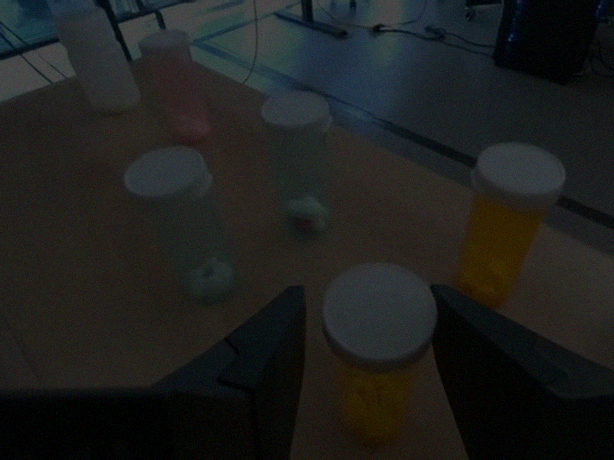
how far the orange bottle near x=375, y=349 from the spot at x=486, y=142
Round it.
80 inches
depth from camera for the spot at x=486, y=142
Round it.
74 inches
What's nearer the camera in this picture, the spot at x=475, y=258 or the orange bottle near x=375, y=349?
The orange bottle near x=375, y=349
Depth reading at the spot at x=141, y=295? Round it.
7 inches
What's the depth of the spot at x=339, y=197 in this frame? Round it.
9 inches
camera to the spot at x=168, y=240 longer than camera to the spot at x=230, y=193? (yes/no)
No
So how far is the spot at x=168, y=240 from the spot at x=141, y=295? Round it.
2 inches
